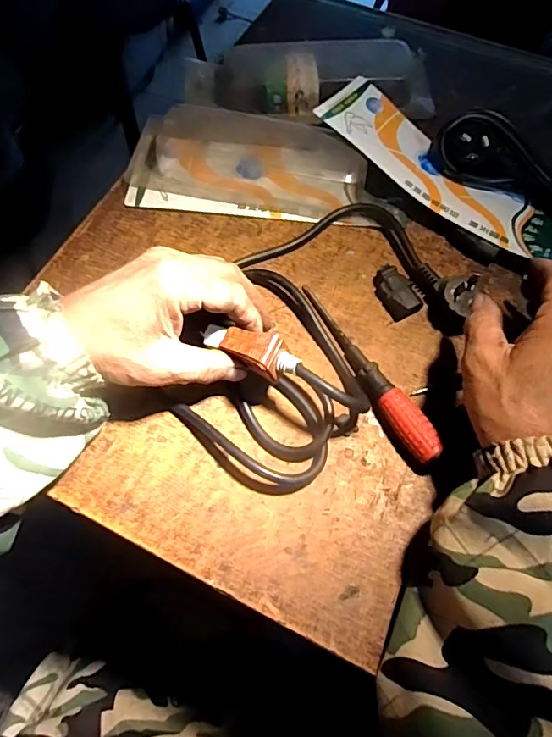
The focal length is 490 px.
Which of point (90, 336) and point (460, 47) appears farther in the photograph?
point (460, 47)

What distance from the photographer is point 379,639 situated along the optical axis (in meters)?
0.30

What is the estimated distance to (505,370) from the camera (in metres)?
0.28

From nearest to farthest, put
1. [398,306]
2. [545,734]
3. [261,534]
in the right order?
[545,734] → [261,534] → [398,306]

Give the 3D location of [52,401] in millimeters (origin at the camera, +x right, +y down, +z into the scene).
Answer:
(-129, 19, 282)

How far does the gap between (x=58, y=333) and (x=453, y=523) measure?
0.821ft

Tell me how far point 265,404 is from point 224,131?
0.25m

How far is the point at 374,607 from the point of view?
0.30 metres

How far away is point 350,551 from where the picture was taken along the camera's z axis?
31.7 centimetres

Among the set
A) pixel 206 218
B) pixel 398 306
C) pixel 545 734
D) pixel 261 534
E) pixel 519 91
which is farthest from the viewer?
pixel 519 91

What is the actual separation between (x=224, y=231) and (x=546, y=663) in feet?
1.21

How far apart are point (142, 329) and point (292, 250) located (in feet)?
0.57

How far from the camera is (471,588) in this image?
0.25 m

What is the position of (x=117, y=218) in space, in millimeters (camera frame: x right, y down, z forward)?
(-139, -131, 429)

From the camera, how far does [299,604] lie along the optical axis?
0.998ft

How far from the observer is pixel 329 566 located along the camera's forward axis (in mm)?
314

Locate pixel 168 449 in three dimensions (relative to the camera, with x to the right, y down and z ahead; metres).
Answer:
(-0.076, 0.057, 0.345)

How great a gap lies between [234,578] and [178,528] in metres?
0.05

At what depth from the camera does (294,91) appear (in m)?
0.47

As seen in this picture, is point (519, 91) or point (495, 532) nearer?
point (495, 532)

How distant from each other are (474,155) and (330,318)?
196 millimetres

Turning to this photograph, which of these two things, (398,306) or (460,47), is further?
(460,47)

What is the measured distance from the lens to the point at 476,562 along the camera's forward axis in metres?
0.26
